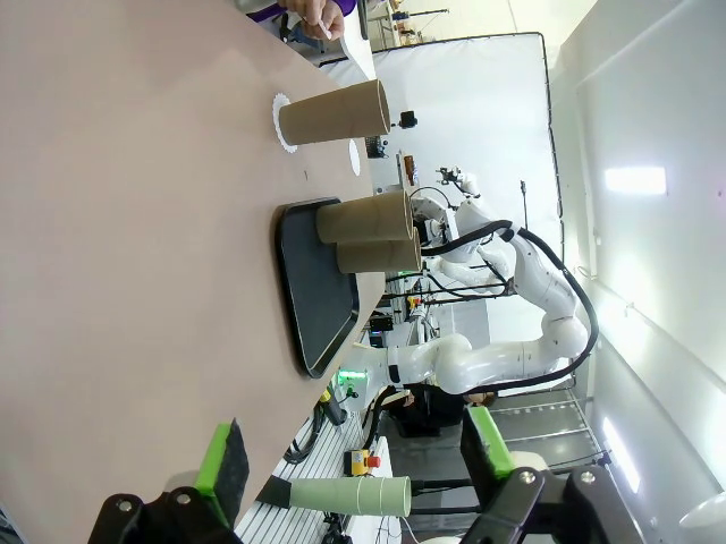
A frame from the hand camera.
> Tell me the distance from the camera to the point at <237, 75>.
Roughly 46.3 centimeters
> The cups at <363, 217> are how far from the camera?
Roughly 66.8 centimeters
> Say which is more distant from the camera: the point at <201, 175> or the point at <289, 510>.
The point at <289, 510>
